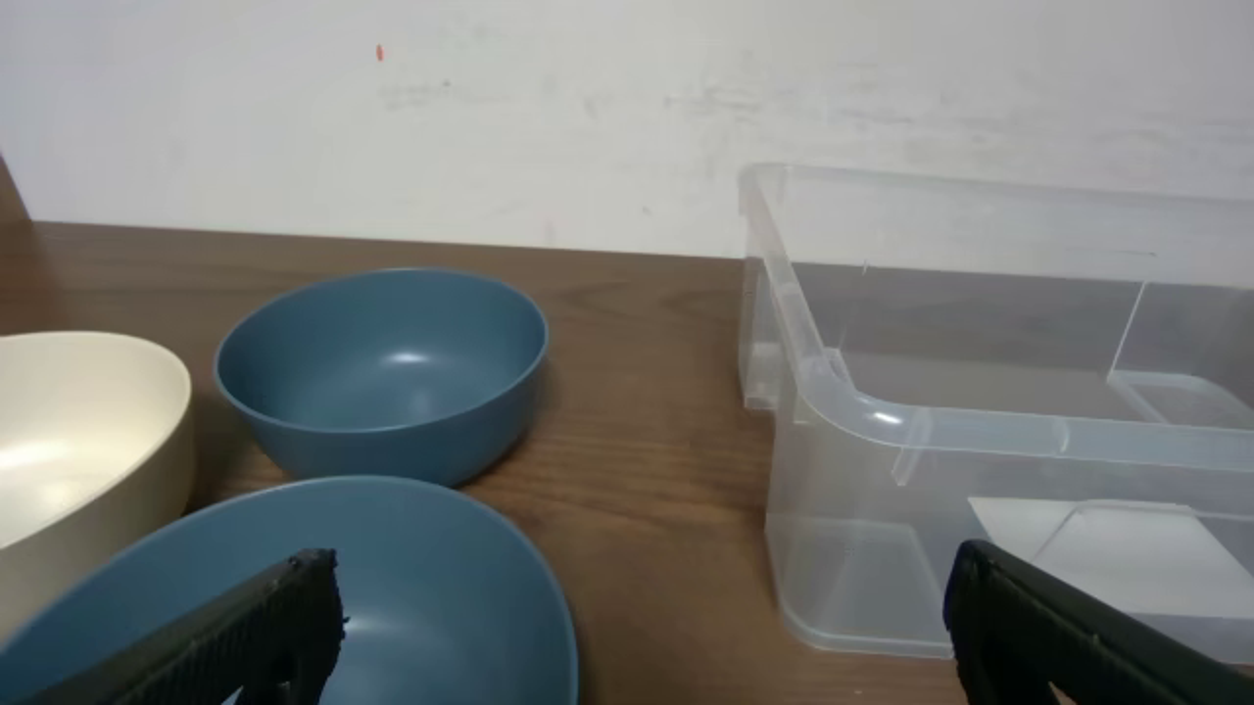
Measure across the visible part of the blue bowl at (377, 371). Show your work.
True span ≈ 15.5 cm
Edge pixels: (216, 365), (536, 382)
Span in pixels = √((536 − 216)² + (382 − 365)²) = 320 px
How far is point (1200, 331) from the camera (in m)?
0.45
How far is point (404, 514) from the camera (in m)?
0.26
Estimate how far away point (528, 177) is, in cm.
56.9
